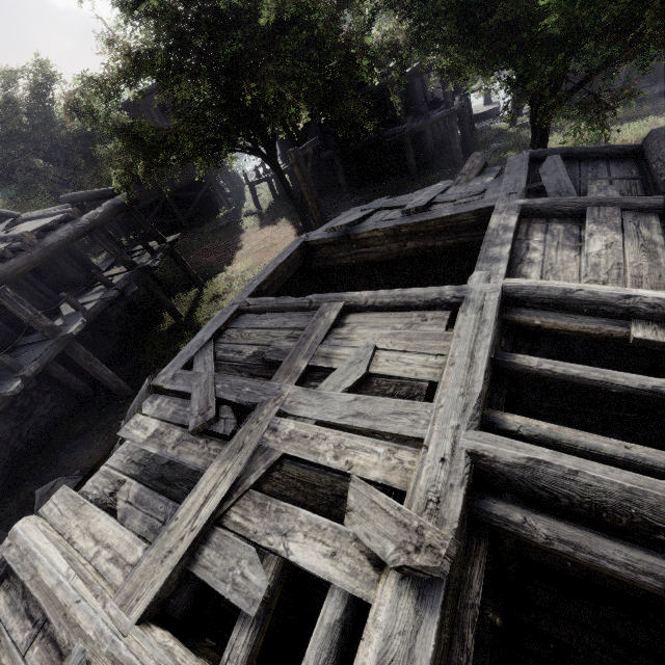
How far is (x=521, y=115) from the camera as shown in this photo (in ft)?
69.3

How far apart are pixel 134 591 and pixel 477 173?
9305mm

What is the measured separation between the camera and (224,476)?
135 inches

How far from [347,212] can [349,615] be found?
29.6ft

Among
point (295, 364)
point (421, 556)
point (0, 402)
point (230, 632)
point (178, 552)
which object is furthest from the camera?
point (0, 402)

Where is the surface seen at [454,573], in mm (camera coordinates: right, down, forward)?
(821, 1618, 2236)

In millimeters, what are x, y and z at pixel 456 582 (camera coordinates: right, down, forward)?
(862, 1735, 2309)

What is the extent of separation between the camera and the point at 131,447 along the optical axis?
4.60m

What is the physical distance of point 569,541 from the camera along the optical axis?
7.59 feet

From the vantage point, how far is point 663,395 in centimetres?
297

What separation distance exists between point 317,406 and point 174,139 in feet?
48.3

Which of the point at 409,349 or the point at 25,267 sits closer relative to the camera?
the point at 409,349

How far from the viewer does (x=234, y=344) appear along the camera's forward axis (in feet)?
18.6

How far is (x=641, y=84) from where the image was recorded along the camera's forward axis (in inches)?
631

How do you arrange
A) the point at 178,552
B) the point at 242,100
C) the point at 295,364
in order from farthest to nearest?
the point at 242,100 → the point at 295,364 → the point at 178,552

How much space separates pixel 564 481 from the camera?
242 centimetres

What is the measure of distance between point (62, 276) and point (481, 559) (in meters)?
17.6

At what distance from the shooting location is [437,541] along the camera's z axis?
212cm

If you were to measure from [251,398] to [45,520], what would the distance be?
303 cm

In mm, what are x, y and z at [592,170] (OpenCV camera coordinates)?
(4642, -2881, 5930)

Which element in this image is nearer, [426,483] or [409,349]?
[426,483]

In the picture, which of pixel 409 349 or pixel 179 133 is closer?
pixel 409 349

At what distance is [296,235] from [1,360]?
1326 centimetres
